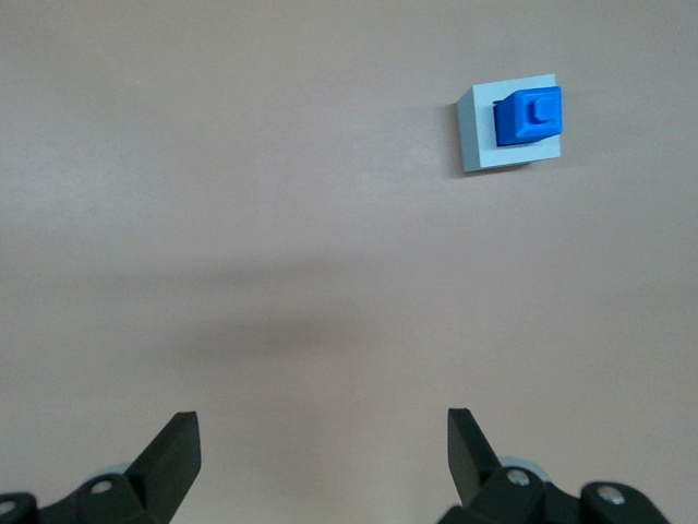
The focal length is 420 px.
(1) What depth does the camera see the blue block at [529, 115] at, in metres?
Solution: 0.414
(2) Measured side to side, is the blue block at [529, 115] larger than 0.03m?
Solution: Yep
